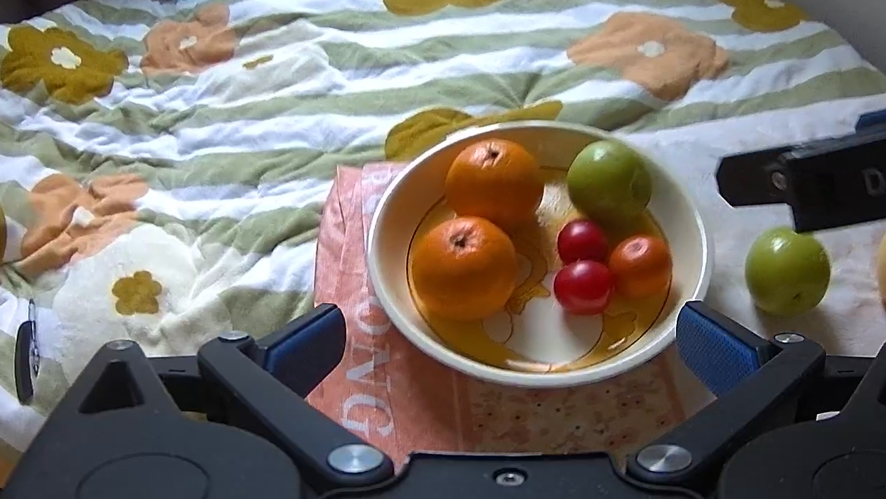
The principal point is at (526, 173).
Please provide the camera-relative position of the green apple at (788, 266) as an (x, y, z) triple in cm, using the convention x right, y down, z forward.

15.7, 4.4, 26.4

